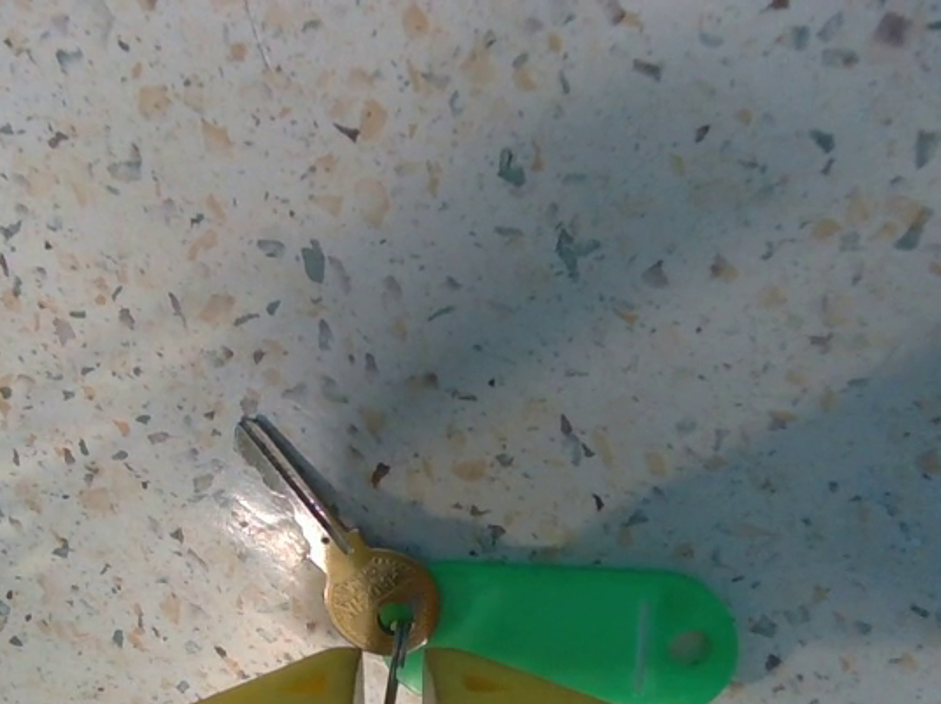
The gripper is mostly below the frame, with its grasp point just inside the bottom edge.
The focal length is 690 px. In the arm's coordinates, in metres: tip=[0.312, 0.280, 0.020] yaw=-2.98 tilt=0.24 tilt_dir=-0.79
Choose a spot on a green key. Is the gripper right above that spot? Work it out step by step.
Green key: at (556, 636)
Where the gripper would land: (397, 662)
Offset right in the image: about 0.022 m
Offset up in the image: about 0.005 m
Image right, in the arm's axes = (cos(yaw), sin(yaw)) = (cos(-2.98), sin(-2.98)) = (-0.987, -0.161)
Image up, in the arm's axes = (-sin(yaw), cos(yaw)) = (0.161, -0.987)
Move = offset right * image right + offset up * image up = 0.022 * (-0.987, -0.161) + 0.005 * (0.161, -0.987) = (-0.021, -0.008) m
Target = tip + move = (0.312, 0.280) + (-0.021, -0.008) = (0.291, 0.272) m
Length of the move = sqrt((-0.021)^2 + (-0.008)^2) = 0.022 m
Lined up (within 0.02 m)? 0.022 >= 0.02, so no
